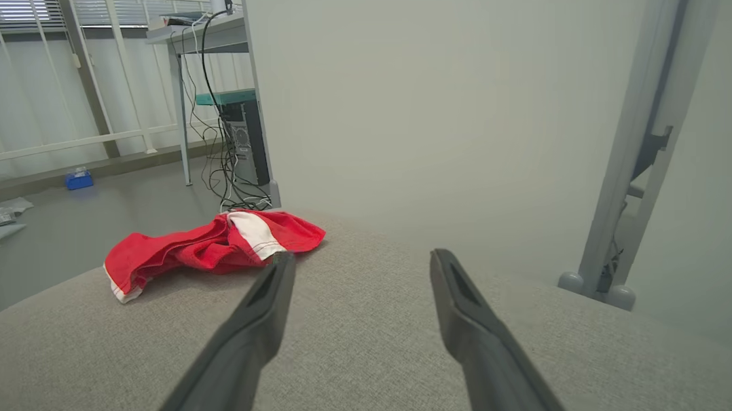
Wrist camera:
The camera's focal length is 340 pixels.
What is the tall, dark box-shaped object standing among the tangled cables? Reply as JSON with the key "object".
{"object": "desktop computer tower"}
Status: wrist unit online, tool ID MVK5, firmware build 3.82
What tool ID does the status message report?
MVK5
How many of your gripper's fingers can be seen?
Two fingers
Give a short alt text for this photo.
Red and white cloth on a grey surface
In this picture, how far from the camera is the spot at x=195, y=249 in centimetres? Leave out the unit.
33.5
